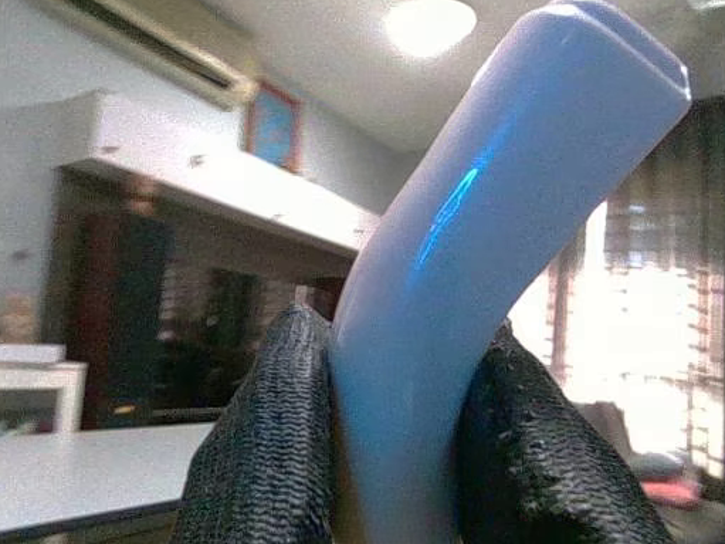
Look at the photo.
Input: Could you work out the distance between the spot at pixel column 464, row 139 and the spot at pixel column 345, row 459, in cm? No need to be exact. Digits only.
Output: 4
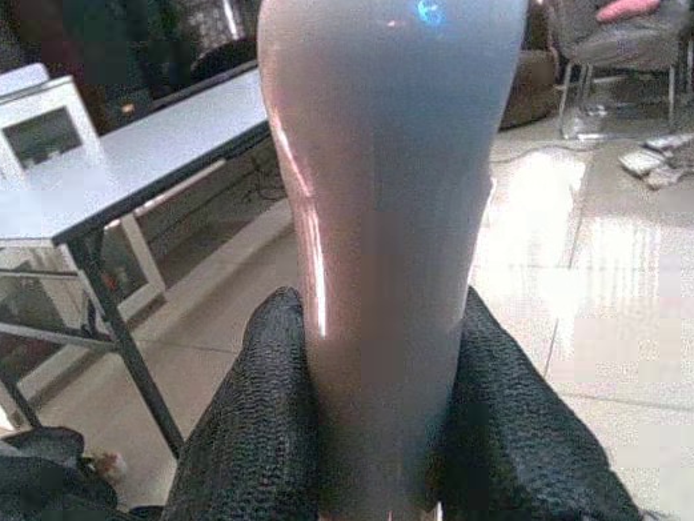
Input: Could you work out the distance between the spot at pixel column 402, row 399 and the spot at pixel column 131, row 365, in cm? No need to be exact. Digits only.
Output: 84
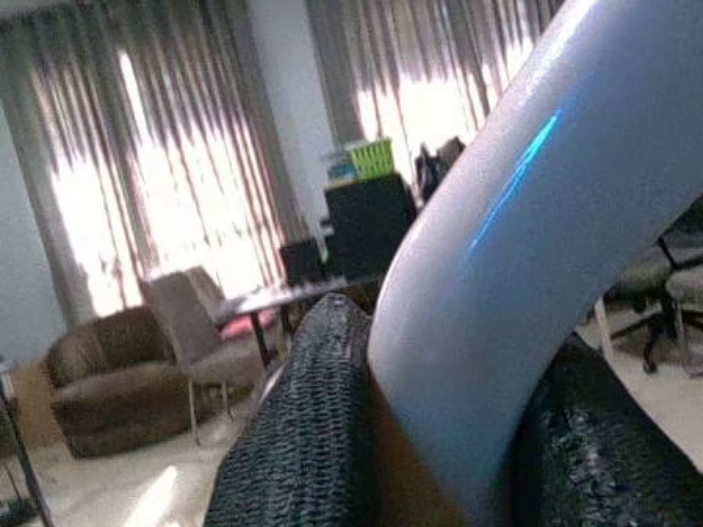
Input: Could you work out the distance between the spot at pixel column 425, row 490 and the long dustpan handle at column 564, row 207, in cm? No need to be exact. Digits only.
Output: 4
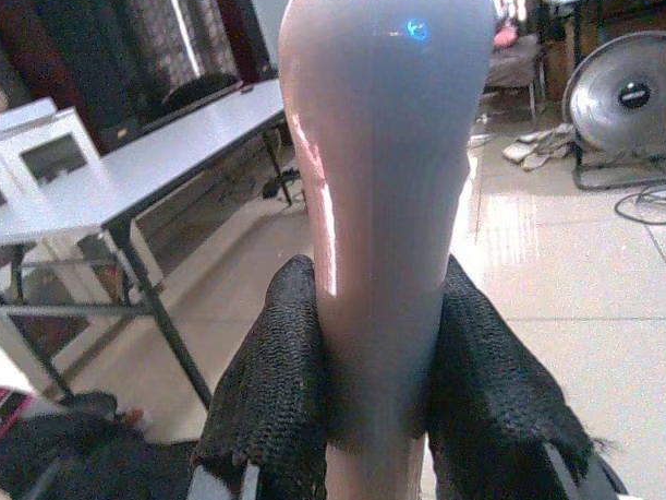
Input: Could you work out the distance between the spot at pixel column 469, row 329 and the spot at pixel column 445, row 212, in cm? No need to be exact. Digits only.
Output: 2
